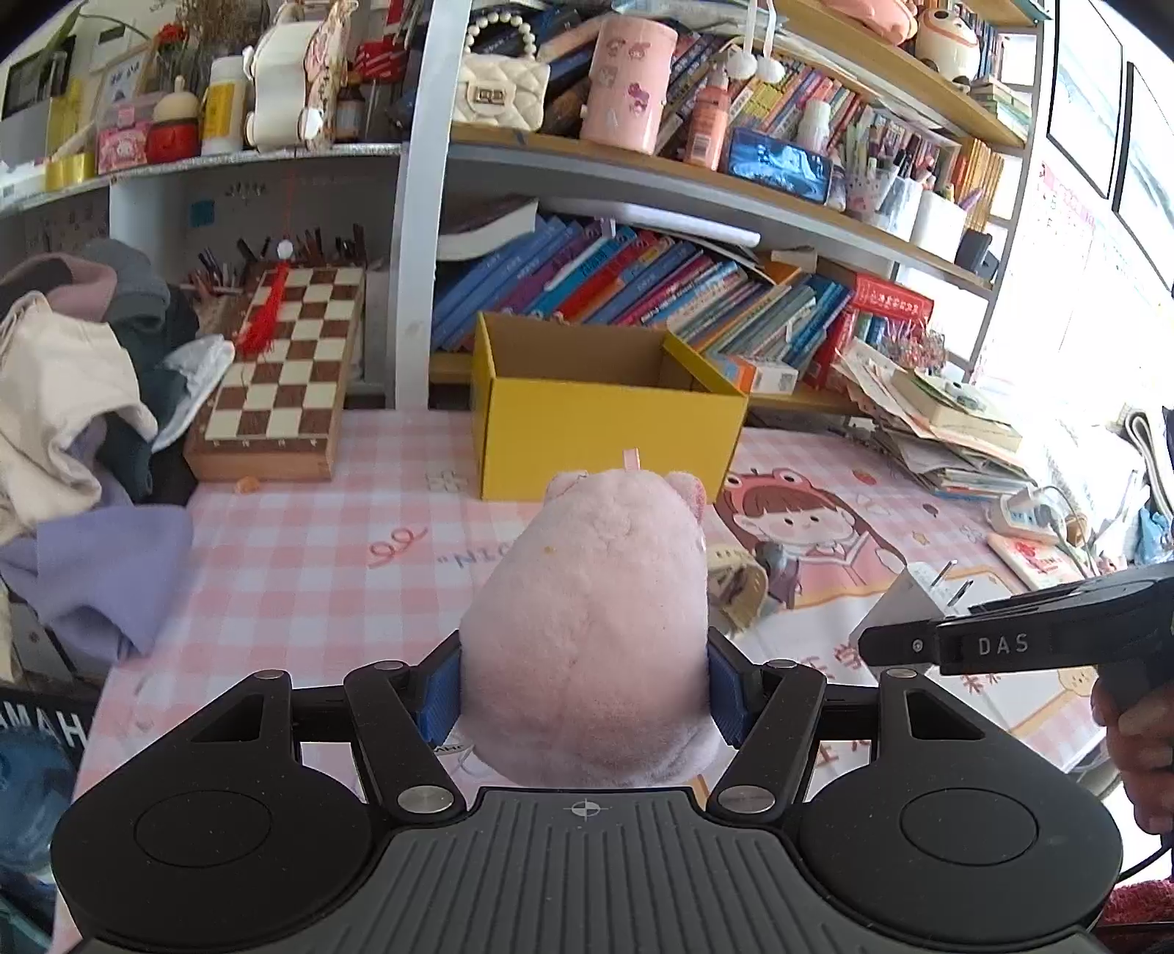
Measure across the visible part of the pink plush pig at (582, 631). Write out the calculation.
Physical size ≈ 6.0 cm
Edges: (461, 639), (706, 623)
Size in pixels = √((706 - 461)² + (639 - 623)²) = 246 px
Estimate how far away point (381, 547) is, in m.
0.411
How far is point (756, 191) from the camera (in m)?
0.582
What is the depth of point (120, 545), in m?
0.272
